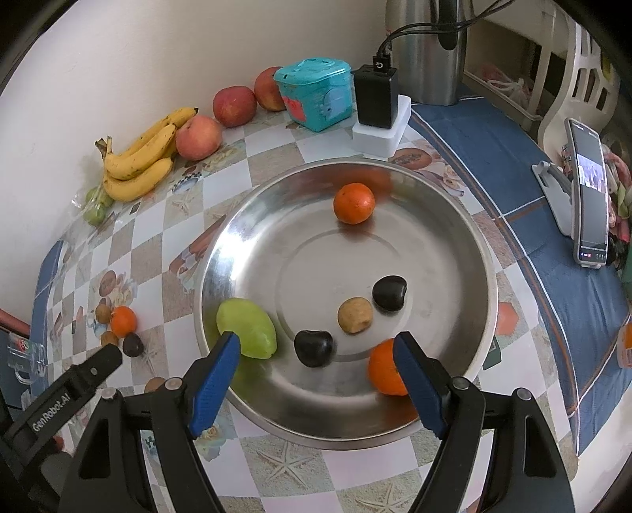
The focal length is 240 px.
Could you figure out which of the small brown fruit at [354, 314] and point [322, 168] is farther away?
I think point [322, 168].

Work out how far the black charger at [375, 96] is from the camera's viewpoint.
18.5 cm, roughly.

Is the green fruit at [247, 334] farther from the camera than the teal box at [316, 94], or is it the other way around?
the teal box

